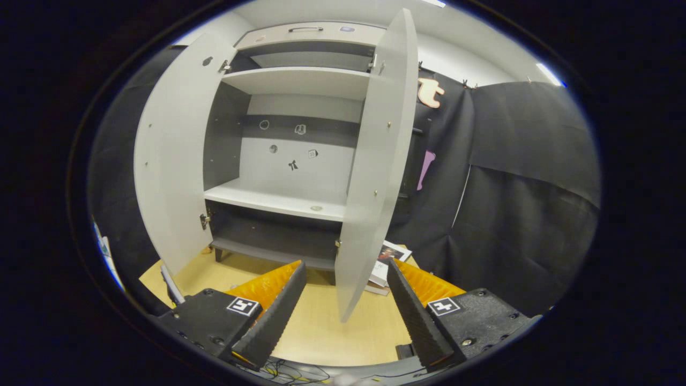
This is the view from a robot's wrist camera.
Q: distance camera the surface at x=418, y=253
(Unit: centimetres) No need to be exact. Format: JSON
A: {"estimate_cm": 113}
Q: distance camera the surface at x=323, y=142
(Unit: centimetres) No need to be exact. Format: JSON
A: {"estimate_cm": 64}
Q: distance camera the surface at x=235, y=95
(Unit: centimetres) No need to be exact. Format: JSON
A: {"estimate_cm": 44}
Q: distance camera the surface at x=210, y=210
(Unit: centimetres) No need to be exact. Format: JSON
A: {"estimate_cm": 48}
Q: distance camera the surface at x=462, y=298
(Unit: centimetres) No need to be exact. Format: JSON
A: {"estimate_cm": 6}
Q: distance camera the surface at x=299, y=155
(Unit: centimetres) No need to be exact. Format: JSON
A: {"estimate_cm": 65}
